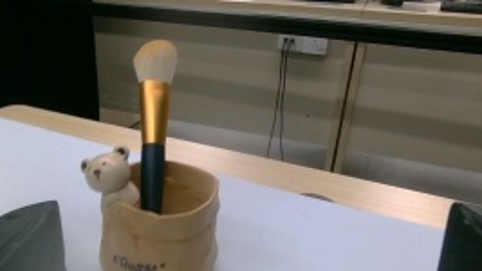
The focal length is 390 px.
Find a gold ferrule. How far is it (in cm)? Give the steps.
Pixel: (154, 87)
Opposite edges: (154, 80), (154, 141)
Span in the image = 141 - 80 = 61 px
Real span ≈ 4.4 cm
Distance = focal length * real span / span in the image = 390 * 4.4 / 61 = 28.1 cm
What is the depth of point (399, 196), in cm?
44.6
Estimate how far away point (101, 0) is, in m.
1.19
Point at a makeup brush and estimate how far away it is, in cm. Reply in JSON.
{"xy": [156, 55], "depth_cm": 27.8}
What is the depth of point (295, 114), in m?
1.53
